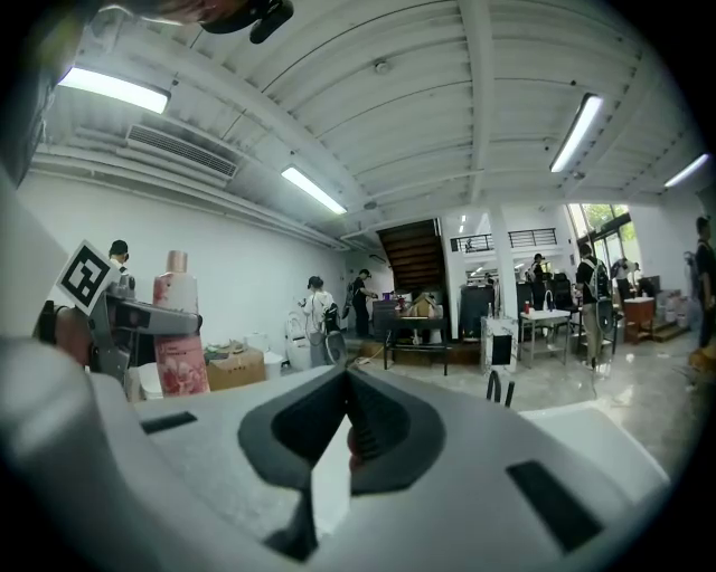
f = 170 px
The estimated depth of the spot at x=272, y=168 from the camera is 1.7 meters.
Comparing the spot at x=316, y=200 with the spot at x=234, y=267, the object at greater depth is the spot at x=316, y=200.
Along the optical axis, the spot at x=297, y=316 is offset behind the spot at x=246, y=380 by 1.6 meters.
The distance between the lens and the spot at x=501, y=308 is 2.2 meters.
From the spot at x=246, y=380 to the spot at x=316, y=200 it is 2.8 meters.
